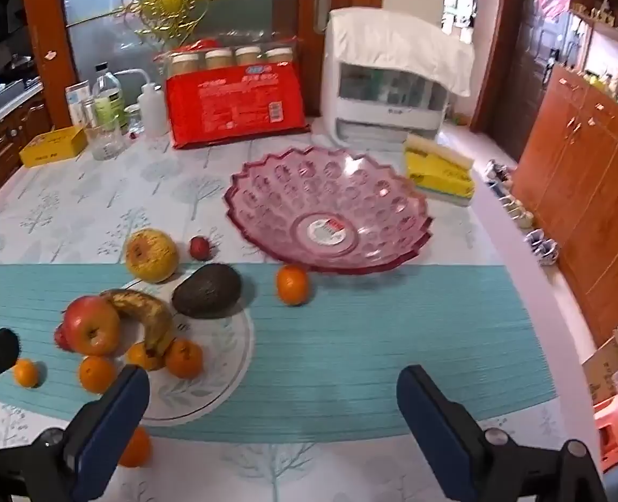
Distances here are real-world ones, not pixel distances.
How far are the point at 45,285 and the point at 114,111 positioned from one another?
48.6 cm

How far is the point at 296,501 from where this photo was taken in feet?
0.757

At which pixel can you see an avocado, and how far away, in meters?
(207, 289), 0.336 meters

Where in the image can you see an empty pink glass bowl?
(327, 209)

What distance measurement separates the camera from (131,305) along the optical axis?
32.8cm

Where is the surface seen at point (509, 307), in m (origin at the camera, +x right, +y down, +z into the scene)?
(0.298, 0.076, 0.411)

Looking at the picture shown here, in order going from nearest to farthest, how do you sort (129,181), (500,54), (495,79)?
1. (129,181)
2. (500,54)
3. (495,79)

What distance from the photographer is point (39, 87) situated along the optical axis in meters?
1.255

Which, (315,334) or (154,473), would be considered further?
(315,334)

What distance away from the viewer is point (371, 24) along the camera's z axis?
49.7 cm

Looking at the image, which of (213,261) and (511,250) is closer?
(213,261)

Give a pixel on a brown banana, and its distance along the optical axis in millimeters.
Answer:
(143, 311), 320 millimeters

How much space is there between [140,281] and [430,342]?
37.5 cm

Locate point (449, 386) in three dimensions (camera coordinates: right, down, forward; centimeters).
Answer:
(16.4, 14.8, 32.4)

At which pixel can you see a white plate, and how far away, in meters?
(213, 377), 0.310 meters

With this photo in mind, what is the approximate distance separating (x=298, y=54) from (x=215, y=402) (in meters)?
0.712

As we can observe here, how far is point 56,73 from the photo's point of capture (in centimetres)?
59.9

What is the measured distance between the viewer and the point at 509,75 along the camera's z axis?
2404 millimetres

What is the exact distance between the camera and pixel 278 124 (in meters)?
0.662

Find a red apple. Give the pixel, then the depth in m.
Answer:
[90, 324], 0.277 m

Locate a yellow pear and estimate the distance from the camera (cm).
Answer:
[151, 255], 35.7 cm

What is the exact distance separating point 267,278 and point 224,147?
1.194ft

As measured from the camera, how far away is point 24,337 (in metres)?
0.299
